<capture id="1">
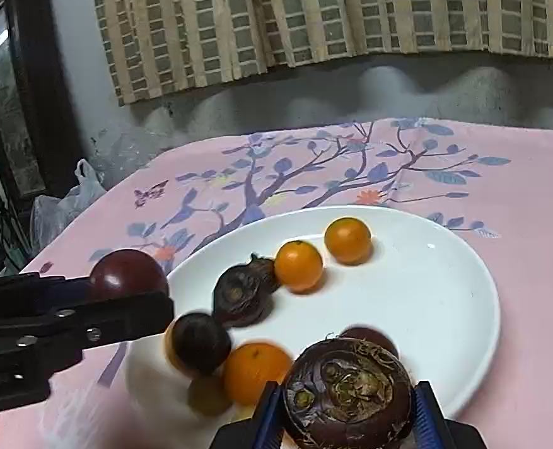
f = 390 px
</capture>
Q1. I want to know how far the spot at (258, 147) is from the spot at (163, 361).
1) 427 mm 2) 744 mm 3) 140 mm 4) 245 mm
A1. 1) 427 mm

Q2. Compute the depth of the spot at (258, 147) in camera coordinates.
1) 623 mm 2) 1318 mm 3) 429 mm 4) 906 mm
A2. 1) 623 mm

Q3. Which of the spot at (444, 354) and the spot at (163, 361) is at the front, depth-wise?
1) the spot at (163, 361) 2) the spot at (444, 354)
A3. 2) the spot at (444, 354)

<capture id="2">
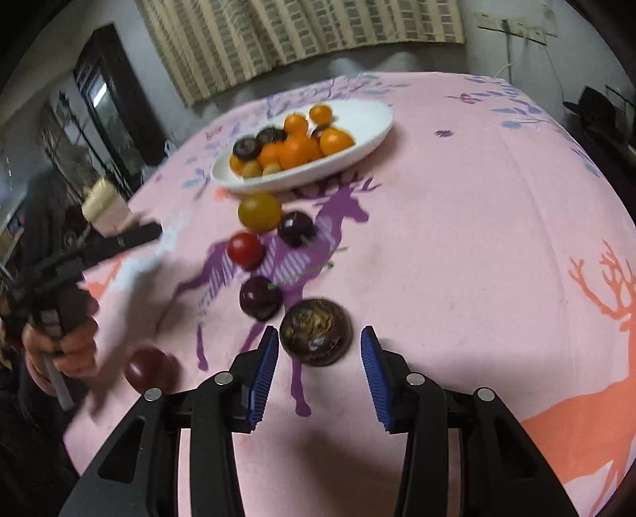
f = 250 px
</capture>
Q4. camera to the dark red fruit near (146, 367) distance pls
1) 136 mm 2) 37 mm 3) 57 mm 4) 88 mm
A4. 1) 136 mm

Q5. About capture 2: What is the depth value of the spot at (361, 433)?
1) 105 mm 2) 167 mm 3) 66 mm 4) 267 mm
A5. 1) 105 mm

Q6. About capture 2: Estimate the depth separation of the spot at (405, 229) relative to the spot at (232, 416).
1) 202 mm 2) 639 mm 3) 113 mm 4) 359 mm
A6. 3) 113 mm

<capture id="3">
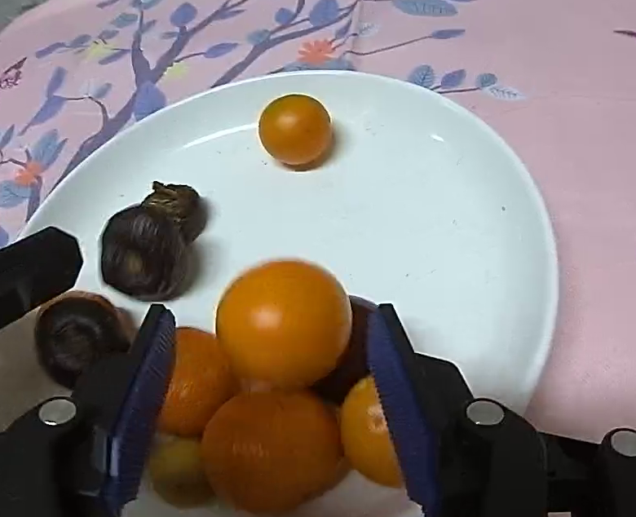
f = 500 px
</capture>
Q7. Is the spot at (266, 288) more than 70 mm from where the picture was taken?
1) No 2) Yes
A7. 2) Yes

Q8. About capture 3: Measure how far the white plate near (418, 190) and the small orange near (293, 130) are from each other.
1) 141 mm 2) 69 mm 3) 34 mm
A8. 2) 69 mm

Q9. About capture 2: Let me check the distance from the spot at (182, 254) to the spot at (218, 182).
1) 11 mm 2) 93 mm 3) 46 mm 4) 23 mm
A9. 2) 93 mm

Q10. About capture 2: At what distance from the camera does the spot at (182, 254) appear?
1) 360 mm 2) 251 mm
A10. 2) 251 mm

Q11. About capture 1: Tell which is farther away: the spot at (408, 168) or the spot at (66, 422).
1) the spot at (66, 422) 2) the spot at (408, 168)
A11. 2) the spot at (408, 168)

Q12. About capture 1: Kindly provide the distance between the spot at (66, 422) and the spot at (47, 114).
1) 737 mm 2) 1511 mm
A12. 2) 1511 mm

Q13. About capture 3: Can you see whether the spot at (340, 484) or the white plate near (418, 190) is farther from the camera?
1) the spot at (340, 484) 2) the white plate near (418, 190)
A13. 2) the white plate near (418, 190)

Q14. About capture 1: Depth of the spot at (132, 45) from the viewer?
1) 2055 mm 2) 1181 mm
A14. 2) 1181 mm

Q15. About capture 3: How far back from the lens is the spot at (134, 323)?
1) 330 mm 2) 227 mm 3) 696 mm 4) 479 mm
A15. 2) 227 mm

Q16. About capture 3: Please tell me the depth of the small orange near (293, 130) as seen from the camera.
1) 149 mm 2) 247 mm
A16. 2) 247 mm

